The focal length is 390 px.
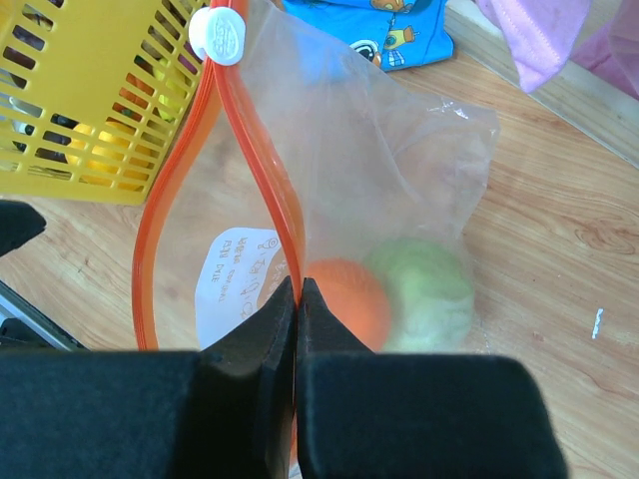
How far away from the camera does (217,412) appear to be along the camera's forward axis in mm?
40

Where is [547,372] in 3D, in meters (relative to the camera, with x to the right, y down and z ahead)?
(0.199, 0.117, 0.331)

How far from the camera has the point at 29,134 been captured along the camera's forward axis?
0.304 m

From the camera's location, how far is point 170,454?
2.9 centimetres

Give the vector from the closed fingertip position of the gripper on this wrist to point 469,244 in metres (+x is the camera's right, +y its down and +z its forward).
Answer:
(0.149, -0.012, 0.211)

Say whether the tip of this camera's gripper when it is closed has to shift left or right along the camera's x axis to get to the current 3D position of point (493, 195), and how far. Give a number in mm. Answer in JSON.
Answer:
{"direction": "right", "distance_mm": 171}

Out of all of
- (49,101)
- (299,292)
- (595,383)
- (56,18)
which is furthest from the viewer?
(595,383)

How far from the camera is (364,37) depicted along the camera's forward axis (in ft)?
1.272

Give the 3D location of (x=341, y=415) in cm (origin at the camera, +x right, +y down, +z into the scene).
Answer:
(0.2, 1.4, 3.0)

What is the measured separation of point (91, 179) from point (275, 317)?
1.151ft

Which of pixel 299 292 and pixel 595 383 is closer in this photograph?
pixel 299 292

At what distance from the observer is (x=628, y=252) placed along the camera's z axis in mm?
324

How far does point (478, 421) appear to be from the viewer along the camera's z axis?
1.17 inches

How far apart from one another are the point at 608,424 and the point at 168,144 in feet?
1.649

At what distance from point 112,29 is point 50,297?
348 mm

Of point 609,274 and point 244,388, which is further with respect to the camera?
point 609,274

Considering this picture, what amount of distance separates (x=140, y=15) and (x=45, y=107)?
0.113 meters

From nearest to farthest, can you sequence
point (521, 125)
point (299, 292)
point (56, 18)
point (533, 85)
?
point (299, 292)
point (533, 85)
point (56, 18)
point (521, 125)

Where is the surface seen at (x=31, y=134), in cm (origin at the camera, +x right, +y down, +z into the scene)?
(-22.6, -8.1, 30.4)

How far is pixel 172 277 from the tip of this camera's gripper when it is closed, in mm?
334

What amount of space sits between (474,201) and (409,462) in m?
0.365

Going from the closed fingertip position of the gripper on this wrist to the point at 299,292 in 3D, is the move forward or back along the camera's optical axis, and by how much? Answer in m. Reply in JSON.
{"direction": "back", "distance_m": 0.026}

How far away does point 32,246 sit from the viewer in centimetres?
50.6

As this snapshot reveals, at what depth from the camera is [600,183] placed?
1.100 ft

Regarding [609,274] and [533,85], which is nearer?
[533,85]

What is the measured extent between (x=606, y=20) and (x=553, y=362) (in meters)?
0.305

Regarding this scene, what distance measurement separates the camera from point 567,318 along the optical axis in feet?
1.086
